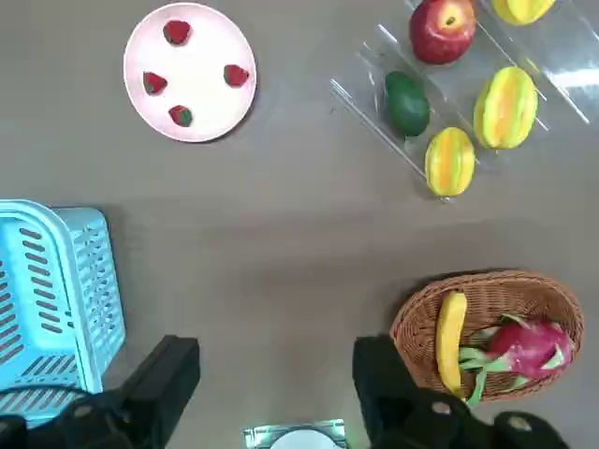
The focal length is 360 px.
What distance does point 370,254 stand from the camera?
644 millimetres

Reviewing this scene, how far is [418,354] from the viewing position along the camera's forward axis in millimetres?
680

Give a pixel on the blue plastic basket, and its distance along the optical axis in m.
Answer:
(51, 299), 0.627 m

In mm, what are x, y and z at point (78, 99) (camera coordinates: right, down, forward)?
(-353, -203, 566)

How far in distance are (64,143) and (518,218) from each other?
783mm

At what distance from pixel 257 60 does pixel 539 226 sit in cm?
56.8

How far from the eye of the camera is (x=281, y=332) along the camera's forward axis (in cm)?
66.8

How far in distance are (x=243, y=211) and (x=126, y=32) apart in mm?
327

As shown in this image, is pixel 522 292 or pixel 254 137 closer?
pixel 254 137

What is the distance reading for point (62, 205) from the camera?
0.60 metres

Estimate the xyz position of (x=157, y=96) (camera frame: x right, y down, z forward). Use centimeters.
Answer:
(-22.6, -20.5, 56.1)

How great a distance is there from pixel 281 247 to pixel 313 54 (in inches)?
12.54

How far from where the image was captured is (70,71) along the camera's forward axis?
1.826 feet

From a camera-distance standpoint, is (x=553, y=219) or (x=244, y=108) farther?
(x=553, y=219)

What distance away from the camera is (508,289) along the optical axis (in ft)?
2.17

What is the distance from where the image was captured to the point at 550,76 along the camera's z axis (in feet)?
1.94

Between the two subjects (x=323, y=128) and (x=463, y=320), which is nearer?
(x=323, y=128)

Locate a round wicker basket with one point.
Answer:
(491,326)

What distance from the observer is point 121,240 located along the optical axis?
0.62 m
